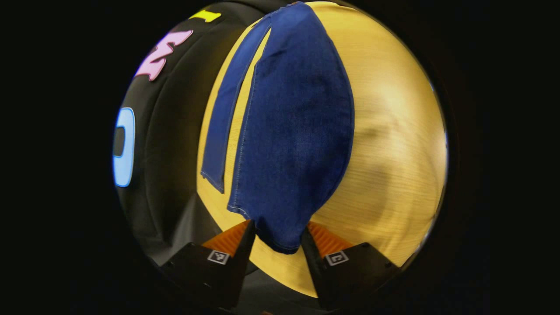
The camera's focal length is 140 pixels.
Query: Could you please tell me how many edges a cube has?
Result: A cube has twelve edges.
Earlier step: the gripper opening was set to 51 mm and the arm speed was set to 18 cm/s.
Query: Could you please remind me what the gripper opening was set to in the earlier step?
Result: The gripper opening was set to 51 mm.
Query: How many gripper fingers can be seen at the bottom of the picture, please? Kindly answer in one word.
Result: Two
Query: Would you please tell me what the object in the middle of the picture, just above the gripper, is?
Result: It is a dark blue piece of fabric that looks like denim clothing.
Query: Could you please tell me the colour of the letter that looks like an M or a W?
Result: It is pink.
Query: How far would I have to move to get from the surface at 365,208 to the yellow wooden table at 394,153 in a straight line? Tell me briefly.
Result: Roughly 6 centimetres in a straight line.
Query: What distance is the surface at 365,95 from the camera at? Tell me briefly.
Result: Maybe 10 centimetres.
Query: What's the distance from my viewpoint to the yellow wooden table at 394,153? Answer in a sentence.
Result: The camera is 9 centimetres from the yellow wooden table at 394,153.
Query: Tell me the distance between the jeans at 297,131 and the surface at 216,111. Tell me briefly.
Result: Straight line: 32 centimetres.
